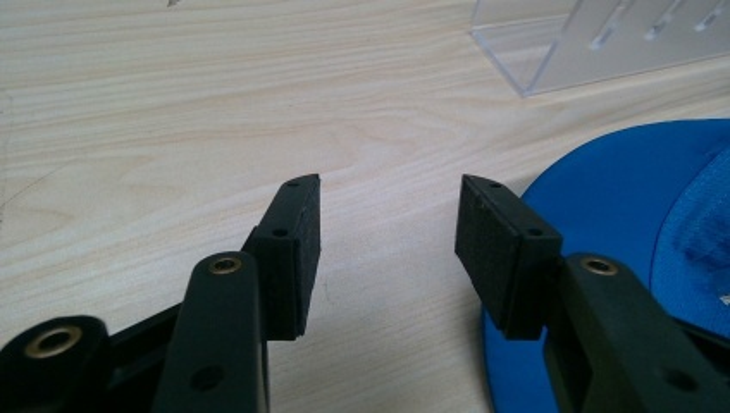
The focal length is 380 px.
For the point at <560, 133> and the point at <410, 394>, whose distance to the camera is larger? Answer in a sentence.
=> Of the point at <560, 133> and the point at <410, 394>, the one with the larger depth is the point at <560, 133>.
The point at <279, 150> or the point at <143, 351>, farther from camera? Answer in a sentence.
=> Comparing how far the point at <279, 150> and the point at <143, 351> are from the camera, the farther is the point at <279, 150>.
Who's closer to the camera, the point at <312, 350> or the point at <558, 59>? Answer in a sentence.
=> Of the point at <312, 350> and the point at <558, 59>, the camera is closer to the point at <312, 350>.
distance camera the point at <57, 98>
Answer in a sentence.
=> From the viewpoint of this photo, the point at <57, 98> is 0.175 metres away.
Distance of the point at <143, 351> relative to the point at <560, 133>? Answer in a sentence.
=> The distance of the point at <560, 133> from the point at <143, 351> is about 0.202 metres.
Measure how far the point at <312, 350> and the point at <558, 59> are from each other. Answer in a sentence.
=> The distance separating the point at <312, 350> and the point at <558, 59> is roughly 0.178 metres.
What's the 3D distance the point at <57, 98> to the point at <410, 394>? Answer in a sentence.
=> The vector from the point at <57, 98> to the point at <410, 394> has a length of 0.203 metres.
